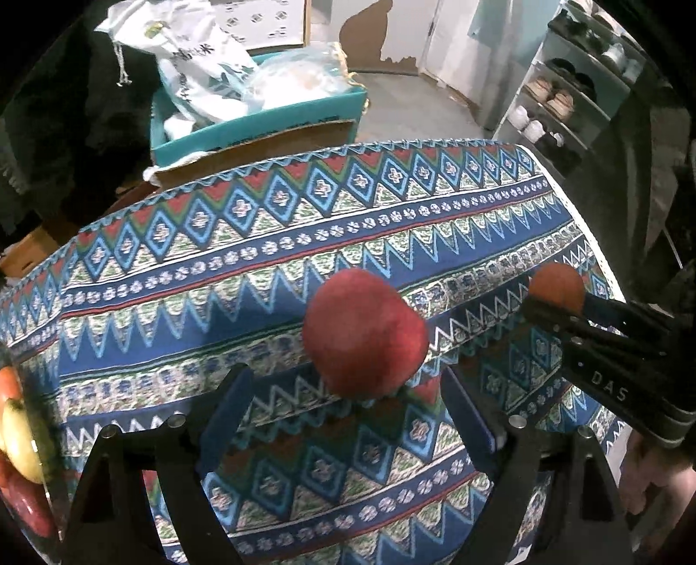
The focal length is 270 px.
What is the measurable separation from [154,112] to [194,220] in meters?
0.33

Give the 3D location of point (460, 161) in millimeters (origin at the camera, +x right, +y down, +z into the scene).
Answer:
(130, -150, 257)

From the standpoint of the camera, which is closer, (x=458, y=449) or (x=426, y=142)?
(x=458, y=449)

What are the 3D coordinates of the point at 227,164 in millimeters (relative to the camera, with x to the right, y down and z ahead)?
(-182, -198, 347)

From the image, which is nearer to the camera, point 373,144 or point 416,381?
point 416,381

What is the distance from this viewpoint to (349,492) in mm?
140

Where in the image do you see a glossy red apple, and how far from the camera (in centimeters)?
[364,333], 12.2 centimeters

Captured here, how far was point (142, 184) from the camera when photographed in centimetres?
48.3

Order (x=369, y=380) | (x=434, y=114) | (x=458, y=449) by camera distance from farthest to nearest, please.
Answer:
(x=434, y=114)
(x=458, y=449)
(x=369, y=380)

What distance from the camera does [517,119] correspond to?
730 mm

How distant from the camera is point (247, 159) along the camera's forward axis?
0.36 meters

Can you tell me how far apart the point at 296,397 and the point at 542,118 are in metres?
1.18

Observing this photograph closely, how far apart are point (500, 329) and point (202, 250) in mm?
257

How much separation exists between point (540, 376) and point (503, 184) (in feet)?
0.74

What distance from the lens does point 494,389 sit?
18.1 centimetres

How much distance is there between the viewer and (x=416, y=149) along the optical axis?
0.811ft

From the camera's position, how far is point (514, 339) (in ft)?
0.66

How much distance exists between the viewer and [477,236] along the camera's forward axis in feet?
0.79
